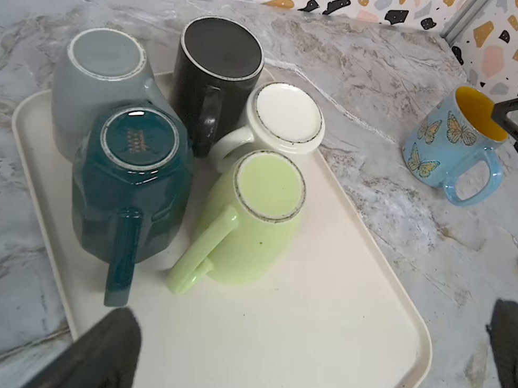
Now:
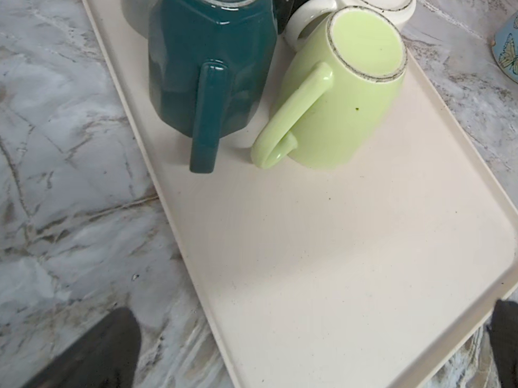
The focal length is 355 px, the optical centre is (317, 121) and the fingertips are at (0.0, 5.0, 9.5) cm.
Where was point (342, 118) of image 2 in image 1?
[249, 249]
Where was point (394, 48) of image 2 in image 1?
[294, 187]
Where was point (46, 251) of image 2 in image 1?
out of view
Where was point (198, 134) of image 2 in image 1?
[113, 273]
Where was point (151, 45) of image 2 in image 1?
[74, 191]
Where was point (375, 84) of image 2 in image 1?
[275, 224]
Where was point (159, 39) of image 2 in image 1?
[80, 191]
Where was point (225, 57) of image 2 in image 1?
[141, 207]
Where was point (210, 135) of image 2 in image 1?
[125, 274]
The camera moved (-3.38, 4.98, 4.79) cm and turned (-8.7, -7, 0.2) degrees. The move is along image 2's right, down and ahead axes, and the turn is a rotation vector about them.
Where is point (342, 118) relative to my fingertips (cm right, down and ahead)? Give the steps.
Match in image 1: (249, 249)
Lens distortion: small, but non-square pixels can throw off triangulation
Depth ≈ 23.2 cm
Right of the camera = (x - centre x) · depth / focal length = (342 - 317) · 23.2 / 355 = 1.6 cm
Down from the camera = (y - centre y) · depth / focal length = (118 - 121) · 23.2 / 355 = -0.2 cm
Offset = (right, down, depth) - fingertips = (1.6, -0.2, 23.2) - (0.0, 5.0, 9.5) = (1.6, -5.2, 13.7) cm
Between the fingers? no
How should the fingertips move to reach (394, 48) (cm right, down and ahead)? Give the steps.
Match in image 1: (294, 187)
Lens distortion: small, but non-square pixels can throw off triangulation
Depth ≈ 22.7 cm
Right of the camera ≈ 4.9 cm
Down from the camera ≈ -4.4 cm
Offset = (right, down, depth) - fingertips = (4.9, -4.4, 22.7) - (0.0, 5.0, 9.5) = (4.9, -9.4, 13.2) cm
Between the fingers? no
